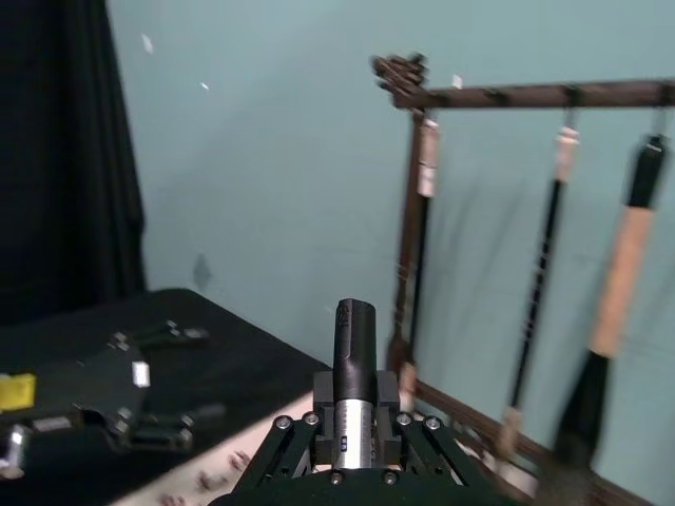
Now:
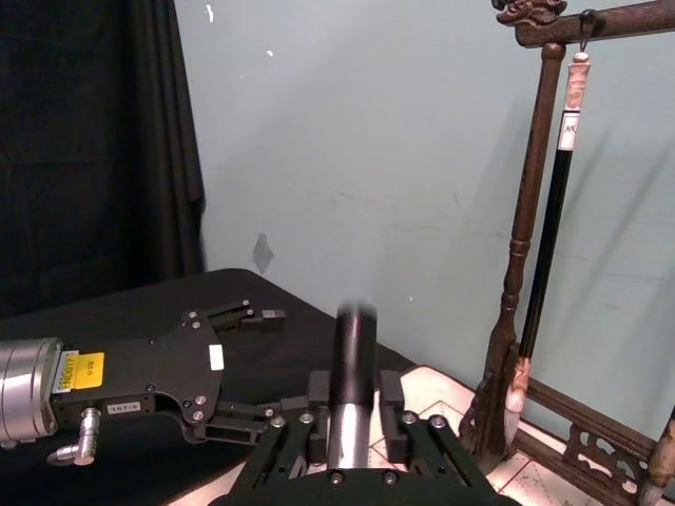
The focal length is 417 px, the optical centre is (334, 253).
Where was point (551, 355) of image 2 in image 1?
[448, 361]
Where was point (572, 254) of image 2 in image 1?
[459, 273]
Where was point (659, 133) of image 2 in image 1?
[514, 176]
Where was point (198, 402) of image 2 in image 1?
[123, 414]
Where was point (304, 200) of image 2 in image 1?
[239, 224]
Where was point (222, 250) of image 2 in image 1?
[162, 270]
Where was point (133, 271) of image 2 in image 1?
[71, 292]
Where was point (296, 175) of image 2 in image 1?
[231, 200]
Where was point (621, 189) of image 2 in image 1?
[491, 220]
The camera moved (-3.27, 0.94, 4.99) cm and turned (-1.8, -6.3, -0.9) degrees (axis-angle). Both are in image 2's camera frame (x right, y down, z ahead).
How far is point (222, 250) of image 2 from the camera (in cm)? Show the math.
In image 1: (162, 270)
Lens distortion: small
Corrected for the turn = (162, 270) rotated by (1.8, 6.3, 0.9) degrees = (213, 254)
Shift in x = 213 − 222 = -9 px, too small to triangulate
Estimated depth ≈ 88.1 cm
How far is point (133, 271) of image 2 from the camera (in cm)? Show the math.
In image 1: (71, 292)
Lens distortion: small
Corrected for the turn = (71, 292) rotated by (1.8, 6.3, 0.9) degrees = (131, 273)
Shift in x = 131 − 133 = -2 px, too small to triangulate
Estimated depth ≈ 92.6 cm
